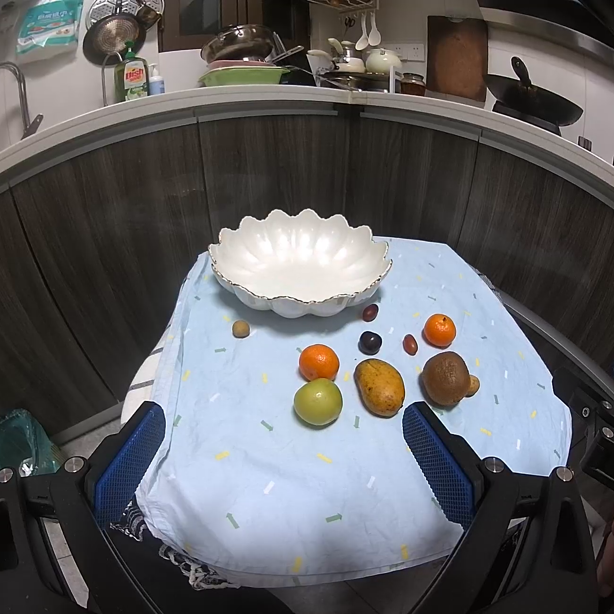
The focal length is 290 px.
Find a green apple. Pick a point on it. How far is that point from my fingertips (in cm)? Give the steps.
Where the fingertips would meet: at (282, 396), depth ~ 13.1 cm
Green apple: at (317, 401), depth ~ 26.3 cm
Forward = object depth - fingertip depth = 26.3 - 13.1 = 13.2 cm
Right of the fingertips ~ 3.2 cm
Down from the fingertips ~ 4.1 cm
Total distance = sqrt(forward**2 + right**2 + down**2) = sqrt(13.2**2 + 3.2**2 + 4.1**2) = 14.2 cm
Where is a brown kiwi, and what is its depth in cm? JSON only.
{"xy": [446, 378], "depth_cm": 27.2}
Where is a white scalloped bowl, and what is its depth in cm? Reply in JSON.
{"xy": [304, 263], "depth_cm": 52.1}
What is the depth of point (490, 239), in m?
0.507
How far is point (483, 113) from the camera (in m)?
0.357
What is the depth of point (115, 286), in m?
0.557
